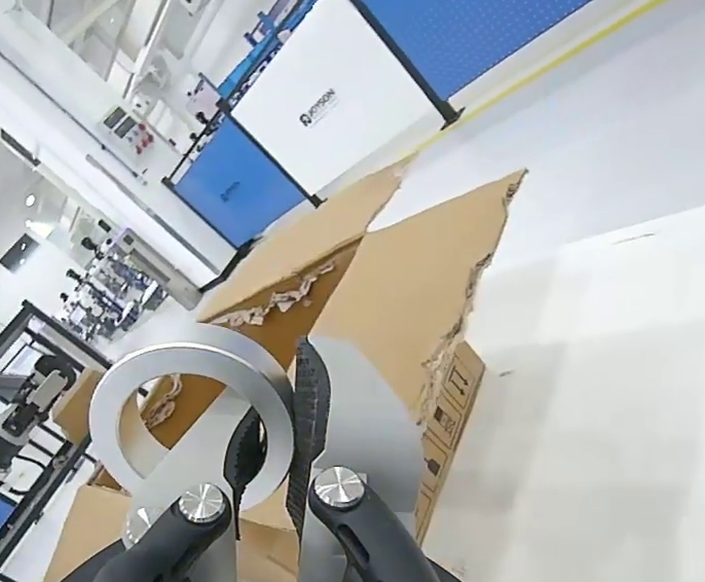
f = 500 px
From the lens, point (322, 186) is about 173.2in away.
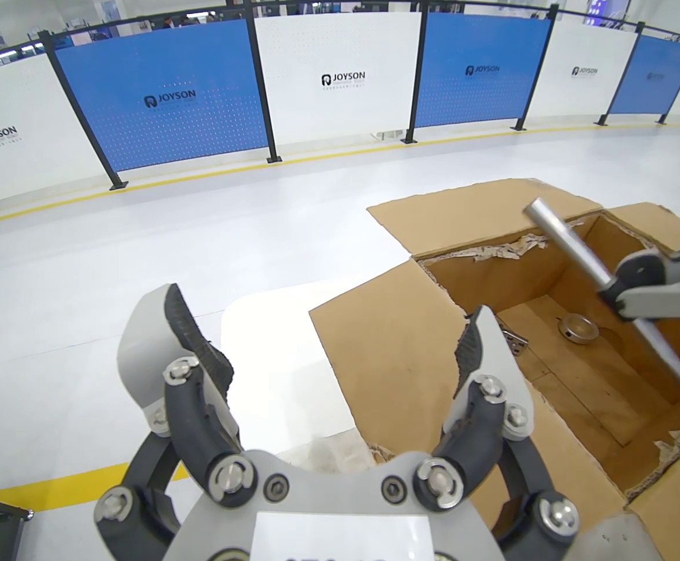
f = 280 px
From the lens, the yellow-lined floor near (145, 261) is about 62.6in away.
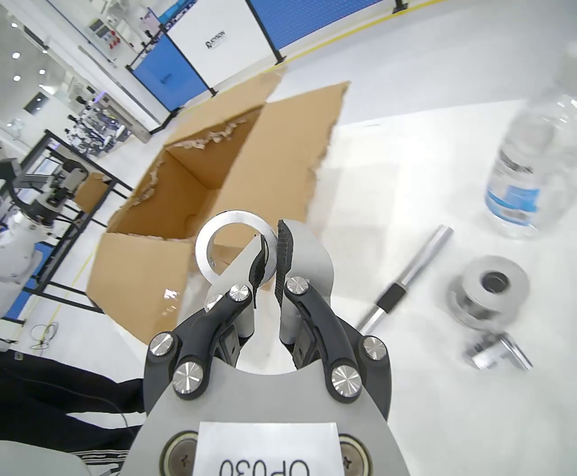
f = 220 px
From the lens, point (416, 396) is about 7.7in away.
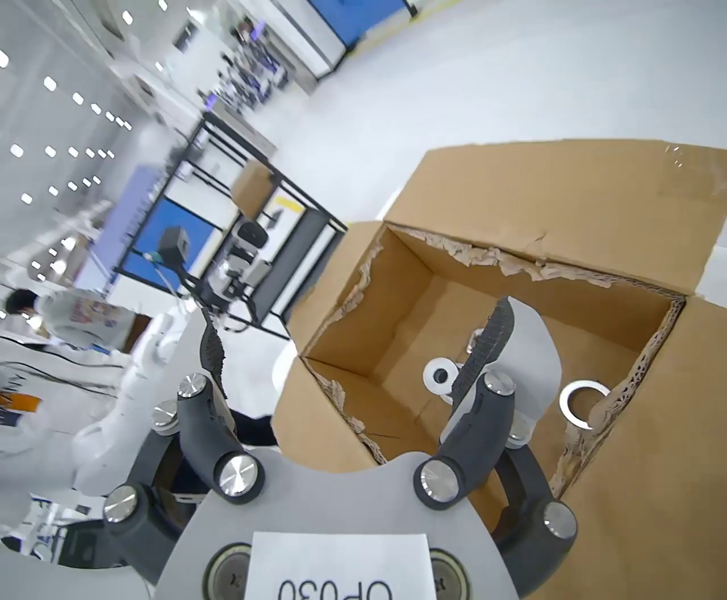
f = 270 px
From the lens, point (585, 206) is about 8.1in away.
